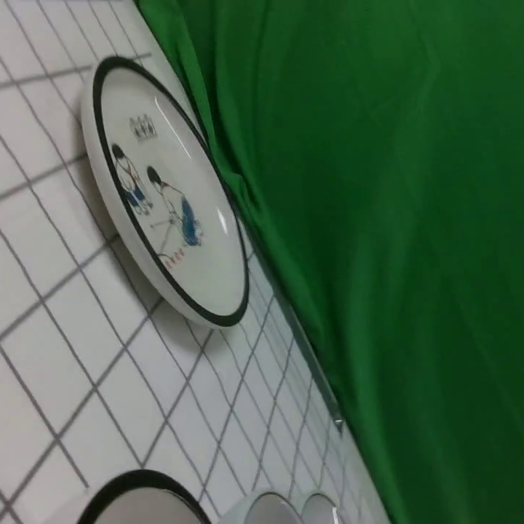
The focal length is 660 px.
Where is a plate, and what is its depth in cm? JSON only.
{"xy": [162, 190], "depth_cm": 44.8}
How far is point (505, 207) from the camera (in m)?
0.66
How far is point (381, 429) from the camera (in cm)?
75.4
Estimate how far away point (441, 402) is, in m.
0.74
